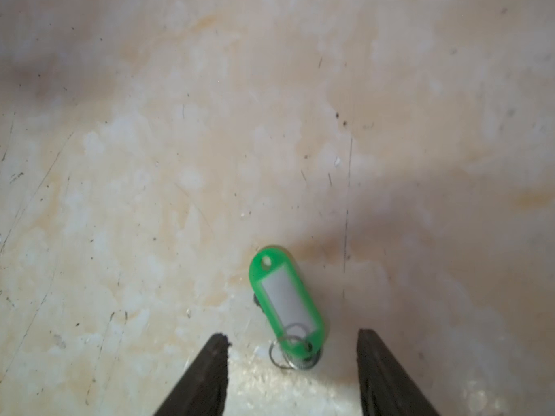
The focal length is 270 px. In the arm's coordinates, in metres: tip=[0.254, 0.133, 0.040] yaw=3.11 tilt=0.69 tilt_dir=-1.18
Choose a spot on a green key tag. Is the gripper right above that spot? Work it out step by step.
Green key tag: at (288, 298)
Where the gripper would land: (315, 329)
Offset right in the picture ≈ -0.013 m
Offset up in the picture ≈ 0.013 m
Picture right, in the arm's axes = (cos(yaw), sin(yaw)) = (cos(3.11), sin(3.11)) = (-1.000, 0.032)
Picture up, in the arm's axes = (-sin(yaw), cos(yaw)) = (-0.032, -1.000)
Move = offset right * picture right + offset up * picture up = -0.013 * (-1.000, 0.032) + 0.013 * (-0.032, -1.000) = (0.013, -0.013) m
New position = tip + move = (0.254, 0.133) + (0.013, -0.013) = (0.267, 0.120) m
Length of the move = sqrt(0.013^2 + (-0.013)^2) = 0.018 m
Lined up (within 0.02 m)? 0.018 < 0.02, so yes
